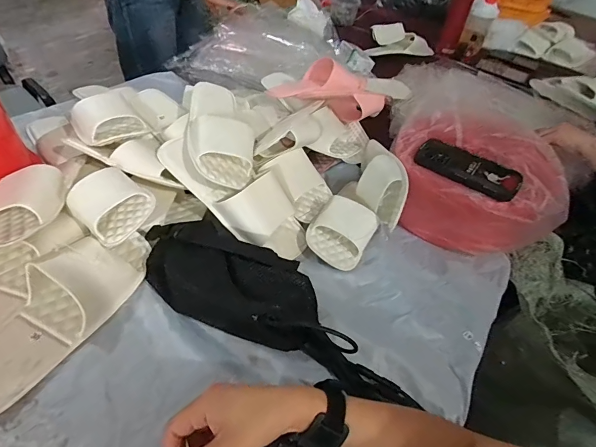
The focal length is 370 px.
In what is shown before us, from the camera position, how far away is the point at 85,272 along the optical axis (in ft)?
1.56

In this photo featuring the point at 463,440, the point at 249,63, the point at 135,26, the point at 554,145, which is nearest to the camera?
the point at 463,440

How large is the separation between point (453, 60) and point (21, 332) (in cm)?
132.3

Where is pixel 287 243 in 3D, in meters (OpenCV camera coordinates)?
(-0.016, 0.033, 0.608)

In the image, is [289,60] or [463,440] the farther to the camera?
[289,60]

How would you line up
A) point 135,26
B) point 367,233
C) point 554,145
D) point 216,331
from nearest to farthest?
1. point 216,331
2. point 367,233
3. point 554,145
4. point 135,26

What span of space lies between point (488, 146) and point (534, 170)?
0.277 feet

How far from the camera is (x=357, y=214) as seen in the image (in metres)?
0.61

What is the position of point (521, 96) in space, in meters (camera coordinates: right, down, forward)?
(0.631, -0.358, 1.032)

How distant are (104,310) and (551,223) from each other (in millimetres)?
646

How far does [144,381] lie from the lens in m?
0.44

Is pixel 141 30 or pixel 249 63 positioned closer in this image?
pixel 249 63

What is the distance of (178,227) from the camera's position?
54.1 centimetres

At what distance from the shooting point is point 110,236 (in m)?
0.51

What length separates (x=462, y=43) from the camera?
4.394ft

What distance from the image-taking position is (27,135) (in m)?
0.73

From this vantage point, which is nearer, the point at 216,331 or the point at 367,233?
the point at 216,331

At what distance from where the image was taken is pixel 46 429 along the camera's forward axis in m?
0.40

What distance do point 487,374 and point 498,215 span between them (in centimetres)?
45.7

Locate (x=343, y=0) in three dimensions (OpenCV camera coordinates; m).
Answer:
(0.174, -0.850, 1.401)

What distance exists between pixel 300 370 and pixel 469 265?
0.34 metres

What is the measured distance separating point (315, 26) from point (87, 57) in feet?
5.81

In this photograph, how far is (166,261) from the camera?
1.635ft
